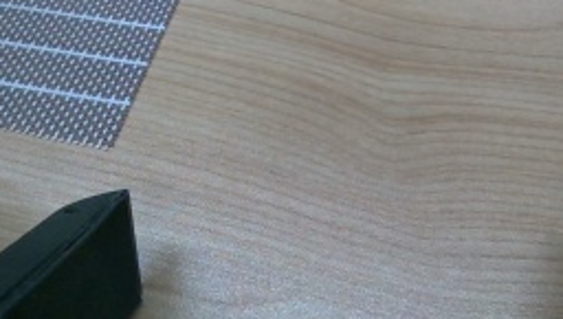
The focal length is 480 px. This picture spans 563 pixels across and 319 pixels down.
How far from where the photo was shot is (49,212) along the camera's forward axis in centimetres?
11.0

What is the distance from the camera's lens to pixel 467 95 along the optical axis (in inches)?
4.61

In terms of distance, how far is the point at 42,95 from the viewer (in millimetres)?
126

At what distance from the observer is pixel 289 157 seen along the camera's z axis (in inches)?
4.43

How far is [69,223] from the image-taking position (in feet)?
0.242

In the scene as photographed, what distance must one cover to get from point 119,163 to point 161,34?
40 millimetres

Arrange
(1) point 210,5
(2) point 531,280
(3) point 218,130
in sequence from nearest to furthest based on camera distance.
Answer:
1. (2) point 531,280
2. (3) point 218,130
3. (1) point 210,5

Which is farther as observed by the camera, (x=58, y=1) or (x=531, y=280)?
(x=58, y=1)

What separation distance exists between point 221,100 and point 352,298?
0.191 feet

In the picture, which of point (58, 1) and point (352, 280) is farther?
point (58, 1)

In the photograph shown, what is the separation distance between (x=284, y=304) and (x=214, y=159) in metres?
0.038

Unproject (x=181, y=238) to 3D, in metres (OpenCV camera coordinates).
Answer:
(-0.021, 0.017, 0.105)

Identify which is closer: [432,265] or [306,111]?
[432,265]

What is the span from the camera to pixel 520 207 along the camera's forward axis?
0.102m

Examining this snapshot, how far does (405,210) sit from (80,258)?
0.066 m

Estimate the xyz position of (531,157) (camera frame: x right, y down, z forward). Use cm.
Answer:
(5.9, -0.1, 10.8)

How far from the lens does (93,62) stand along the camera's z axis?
13.0 cm

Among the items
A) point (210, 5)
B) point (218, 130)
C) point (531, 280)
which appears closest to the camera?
point (531, 280)

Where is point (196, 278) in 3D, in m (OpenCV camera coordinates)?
(-0.017, 0.025, 0.100)

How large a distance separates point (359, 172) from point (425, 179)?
15mm

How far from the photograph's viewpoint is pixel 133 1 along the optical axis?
140 mm

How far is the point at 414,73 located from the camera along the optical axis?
122 millimetres

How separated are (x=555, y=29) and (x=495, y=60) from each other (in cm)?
2.1
